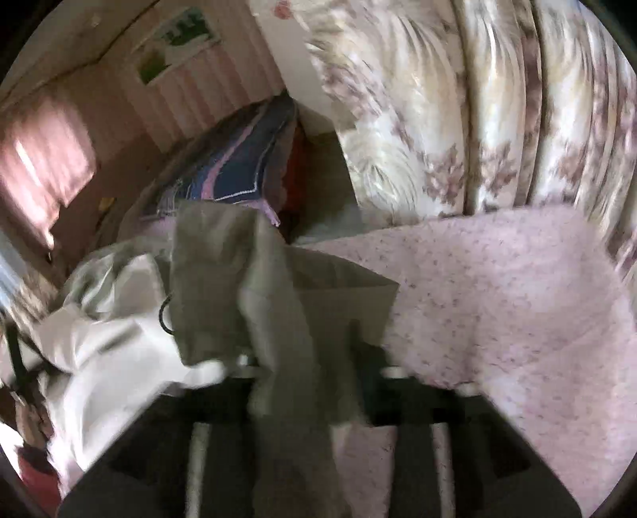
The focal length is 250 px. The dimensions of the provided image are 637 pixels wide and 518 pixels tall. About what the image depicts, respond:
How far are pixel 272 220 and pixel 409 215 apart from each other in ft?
3.02

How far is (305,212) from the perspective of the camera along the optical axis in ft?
4.87

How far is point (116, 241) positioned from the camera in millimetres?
1307

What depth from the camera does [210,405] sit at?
64 millimetres

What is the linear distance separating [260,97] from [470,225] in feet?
9.62

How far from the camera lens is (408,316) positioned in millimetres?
174

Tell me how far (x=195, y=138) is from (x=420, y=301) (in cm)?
288.6

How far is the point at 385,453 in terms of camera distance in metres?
0.12

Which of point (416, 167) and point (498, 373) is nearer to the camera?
point (498, 373)

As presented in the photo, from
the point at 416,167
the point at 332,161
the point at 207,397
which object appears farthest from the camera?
the point at 332,161

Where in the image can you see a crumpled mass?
[239, 298]

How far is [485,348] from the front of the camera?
0.14 meters

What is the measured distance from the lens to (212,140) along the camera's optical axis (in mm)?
1715

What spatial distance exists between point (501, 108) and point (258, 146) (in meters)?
1.23

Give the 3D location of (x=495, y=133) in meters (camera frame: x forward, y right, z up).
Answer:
(0.152, 0.154, 0.112)

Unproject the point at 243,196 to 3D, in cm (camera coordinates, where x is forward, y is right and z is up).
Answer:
(102.1, -33.5, 28.8)

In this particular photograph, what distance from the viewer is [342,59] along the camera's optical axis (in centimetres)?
17.7

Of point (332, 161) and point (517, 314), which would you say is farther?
point (332, 161)
